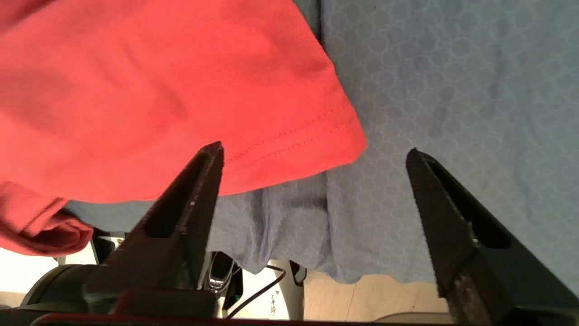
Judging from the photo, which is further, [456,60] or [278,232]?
[278,232]

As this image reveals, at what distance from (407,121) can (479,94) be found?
3.4cm

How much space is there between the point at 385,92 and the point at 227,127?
0.08 meters

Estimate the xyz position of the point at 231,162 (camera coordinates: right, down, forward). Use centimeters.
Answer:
(-3.3, -0.1, 16.1)

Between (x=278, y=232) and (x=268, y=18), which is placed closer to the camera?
(x=268, y=18)

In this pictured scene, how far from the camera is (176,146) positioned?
6.38 inches

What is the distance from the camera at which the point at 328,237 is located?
193 millimetres

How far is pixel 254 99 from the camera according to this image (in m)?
0.14

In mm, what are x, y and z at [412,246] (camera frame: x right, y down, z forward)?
(78, 53, 189)

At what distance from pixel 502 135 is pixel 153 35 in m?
0.18

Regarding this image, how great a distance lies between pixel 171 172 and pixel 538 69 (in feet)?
0.64

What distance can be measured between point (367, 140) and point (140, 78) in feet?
0.39

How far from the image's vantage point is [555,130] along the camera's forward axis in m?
0.14

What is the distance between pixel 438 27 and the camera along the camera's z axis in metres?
0.12

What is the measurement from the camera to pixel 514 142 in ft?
0.49

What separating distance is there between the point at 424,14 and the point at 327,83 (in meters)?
0.05

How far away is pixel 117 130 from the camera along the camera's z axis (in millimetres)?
156

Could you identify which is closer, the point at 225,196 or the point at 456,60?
the point at 456,60

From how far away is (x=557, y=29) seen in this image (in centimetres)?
12.5

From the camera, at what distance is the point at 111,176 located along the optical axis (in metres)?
0.17

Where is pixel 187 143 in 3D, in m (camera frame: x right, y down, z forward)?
(-0.057, -0.012, 0.160)
